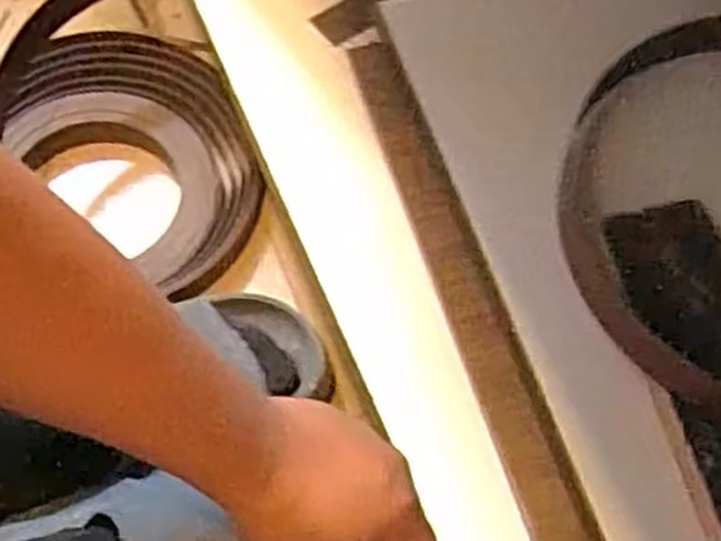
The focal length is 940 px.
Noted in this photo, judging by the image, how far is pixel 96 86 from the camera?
72.2cm

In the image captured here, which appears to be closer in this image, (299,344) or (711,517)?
(711,517)

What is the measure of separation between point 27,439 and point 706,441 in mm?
365

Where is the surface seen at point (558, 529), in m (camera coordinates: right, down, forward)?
(0.097, 0.127, 0.464)

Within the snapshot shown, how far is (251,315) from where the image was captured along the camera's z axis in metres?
0.638

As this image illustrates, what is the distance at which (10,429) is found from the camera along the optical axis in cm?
52.6

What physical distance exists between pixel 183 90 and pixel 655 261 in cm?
40.3

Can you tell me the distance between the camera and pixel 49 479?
540 millimetres

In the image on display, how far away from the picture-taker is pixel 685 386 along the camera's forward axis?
46.3 cm

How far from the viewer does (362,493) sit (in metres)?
0.433

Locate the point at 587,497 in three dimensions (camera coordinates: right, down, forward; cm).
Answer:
(11.0, 11.1, 46.4)

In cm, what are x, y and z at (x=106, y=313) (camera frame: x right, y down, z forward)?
(-9.5, 1.6, 34.7)

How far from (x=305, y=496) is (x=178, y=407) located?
0.263 ft

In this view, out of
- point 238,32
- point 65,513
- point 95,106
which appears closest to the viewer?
point 65,513

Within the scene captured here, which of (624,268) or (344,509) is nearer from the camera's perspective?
(344,509)

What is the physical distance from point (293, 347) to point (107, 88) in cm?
26.0

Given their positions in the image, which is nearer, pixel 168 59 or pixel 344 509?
pixel 344 509

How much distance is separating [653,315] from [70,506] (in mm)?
343

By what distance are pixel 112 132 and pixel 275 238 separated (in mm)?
160

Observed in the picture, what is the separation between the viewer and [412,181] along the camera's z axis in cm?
55.3

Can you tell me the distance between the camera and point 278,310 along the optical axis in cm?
64.4

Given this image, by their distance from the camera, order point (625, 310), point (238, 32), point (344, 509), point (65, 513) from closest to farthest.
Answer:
point (344, 509)
point (625, 310)
point (65, 513)
point (238, 32)

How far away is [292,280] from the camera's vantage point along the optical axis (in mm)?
673
